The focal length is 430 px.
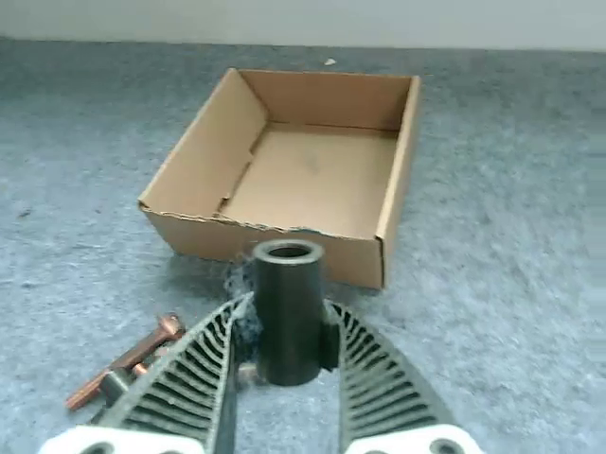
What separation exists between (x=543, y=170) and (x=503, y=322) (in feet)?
0.413

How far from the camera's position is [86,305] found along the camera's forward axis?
286 mm

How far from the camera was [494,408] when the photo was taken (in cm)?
21.0

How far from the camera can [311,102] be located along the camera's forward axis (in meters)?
0.349

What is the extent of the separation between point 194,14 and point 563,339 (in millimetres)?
467

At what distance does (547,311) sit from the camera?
236 millimetres

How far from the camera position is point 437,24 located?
402 millimetres

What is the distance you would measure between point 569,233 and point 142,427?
26.9cm

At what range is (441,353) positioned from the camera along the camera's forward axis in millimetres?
231

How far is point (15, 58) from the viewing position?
1.821 ft

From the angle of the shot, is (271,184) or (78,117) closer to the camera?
(271,184)

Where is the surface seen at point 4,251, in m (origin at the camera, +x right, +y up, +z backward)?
(-0.240, -0.018, -0.331)

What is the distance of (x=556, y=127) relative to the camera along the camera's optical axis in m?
0.326

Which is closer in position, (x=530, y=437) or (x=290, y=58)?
(x=530, y=437)

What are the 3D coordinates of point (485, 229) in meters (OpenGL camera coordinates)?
(0.111, -0.001, -0.277)

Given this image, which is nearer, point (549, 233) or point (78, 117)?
point (549, 233)

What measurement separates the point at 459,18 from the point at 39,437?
0.448 metres

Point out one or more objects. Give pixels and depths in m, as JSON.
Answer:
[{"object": "black sleeve", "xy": [286, 313], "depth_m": 0.105}, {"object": "box", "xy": [215, 235], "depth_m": 0.261}]
